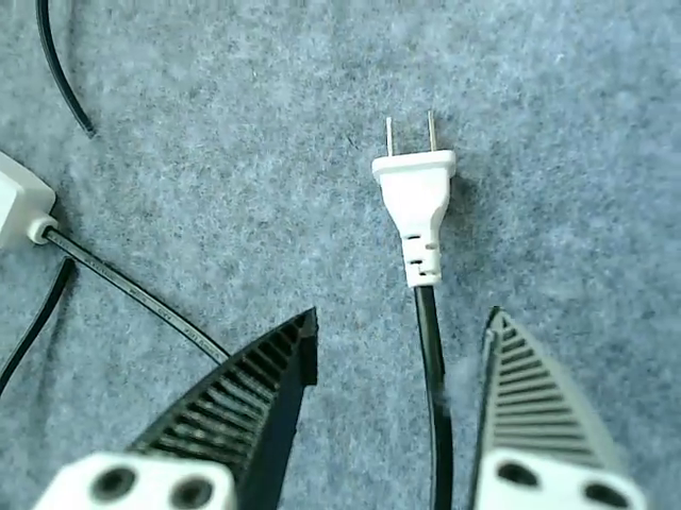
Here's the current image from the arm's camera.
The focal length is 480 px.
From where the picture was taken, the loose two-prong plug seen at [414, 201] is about 13.5 cm away.
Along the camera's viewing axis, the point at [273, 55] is 16.4 cm out.
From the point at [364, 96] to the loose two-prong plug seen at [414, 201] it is 4.3 cm.
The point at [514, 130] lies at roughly 14.0 cm from the camera.
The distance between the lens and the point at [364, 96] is 15.4 cm.
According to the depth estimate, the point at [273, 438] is 9.5 cm from the camera.
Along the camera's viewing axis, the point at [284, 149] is 16.3 cm out.
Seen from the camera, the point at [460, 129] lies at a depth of 14.5 cm.
